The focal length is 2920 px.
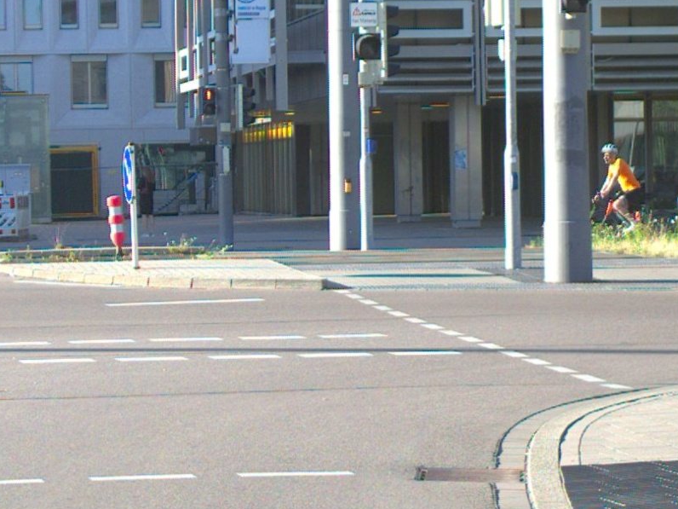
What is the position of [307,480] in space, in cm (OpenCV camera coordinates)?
(-14, 103, 1344)

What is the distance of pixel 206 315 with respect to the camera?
25.5m

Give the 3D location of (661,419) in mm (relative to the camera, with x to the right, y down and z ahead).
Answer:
(1785, 909, 16310)

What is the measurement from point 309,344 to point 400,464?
27.7ft

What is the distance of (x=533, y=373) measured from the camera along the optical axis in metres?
19.7

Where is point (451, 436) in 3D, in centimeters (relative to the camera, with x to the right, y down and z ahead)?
(59, 95, 1541)

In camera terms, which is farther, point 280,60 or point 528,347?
point 280,60

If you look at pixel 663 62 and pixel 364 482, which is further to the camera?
pixel 663 62

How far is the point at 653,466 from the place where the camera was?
551 inches

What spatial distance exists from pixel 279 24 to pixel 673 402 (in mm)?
49700

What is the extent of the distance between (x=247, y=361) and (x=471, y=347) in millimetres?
2337

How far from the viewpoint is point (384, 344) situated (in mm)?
22428

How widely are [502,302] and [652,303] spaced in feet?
4.48

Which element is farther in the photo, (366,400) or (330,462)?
(366,400)

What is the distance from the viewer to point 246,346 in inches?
870

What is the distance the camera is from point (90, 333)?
23599mm

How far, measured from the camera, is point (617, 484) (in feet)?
43.8

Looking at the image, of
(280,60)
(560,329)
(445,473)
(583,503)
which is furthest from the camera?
(280,60)

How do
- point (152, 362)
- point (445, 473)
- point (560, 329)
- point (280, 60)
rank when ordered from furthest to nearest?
point (280, 60) → point (560, 329) → point (152, 362) → point (445, 473)

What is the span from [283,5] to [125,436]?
51.8 meters

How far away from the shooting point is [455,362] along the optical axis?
2050 cm

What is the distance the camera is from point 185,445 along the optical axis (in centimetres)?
1488

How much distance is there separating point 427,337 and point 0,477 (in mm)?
9917
